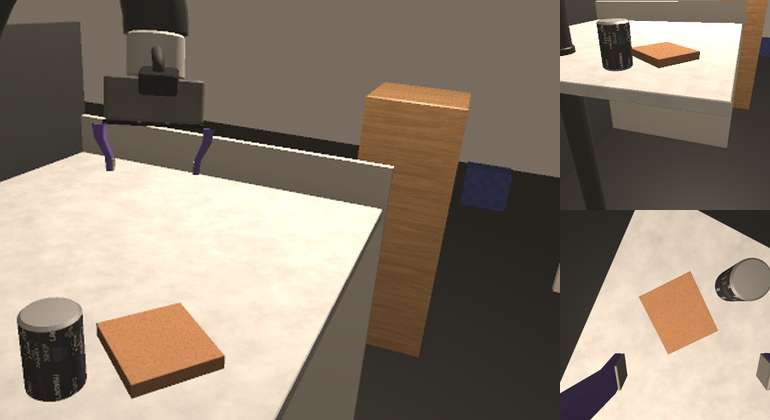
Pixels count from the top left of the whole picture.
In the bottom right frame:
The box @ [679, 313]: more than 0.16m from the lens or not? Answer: Yes.
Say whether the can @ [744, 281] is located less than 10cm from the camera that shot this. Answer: No.
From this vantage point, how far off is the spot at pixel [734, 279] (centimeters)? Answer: I'd say 25.1cm.
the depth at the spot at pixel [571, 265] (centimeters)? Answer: The spot at pixel [571, 265] sits about 123.7cm away.
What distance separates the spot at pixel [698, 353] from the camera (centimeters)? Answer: I'd estimate 37.9cm.
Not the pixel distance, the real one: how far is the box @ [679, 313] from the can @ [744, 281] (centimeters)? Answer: About 15.4cm.
